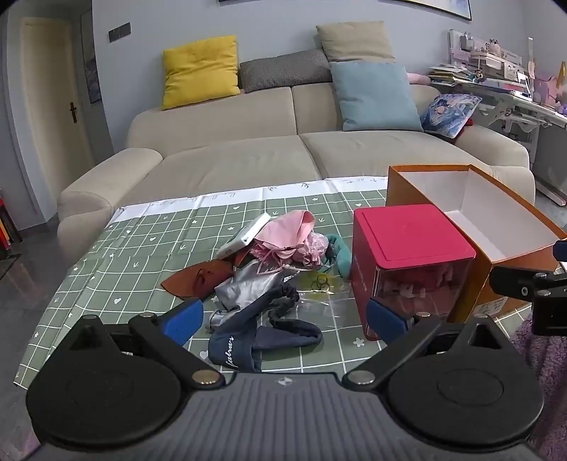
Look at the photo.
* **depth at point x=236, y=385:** 5.6 cm
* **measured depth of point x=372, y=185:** 64.9 cm
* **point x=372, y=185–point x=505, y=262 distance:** 46.9 cm
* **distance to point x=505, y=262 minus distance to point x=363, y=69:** -90.7 cm
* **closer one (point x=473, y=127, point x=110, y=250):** point x=110, y=250
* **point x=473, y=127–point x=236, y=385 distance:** 145.2 cm
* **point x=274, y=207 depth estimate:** 59.3 cm
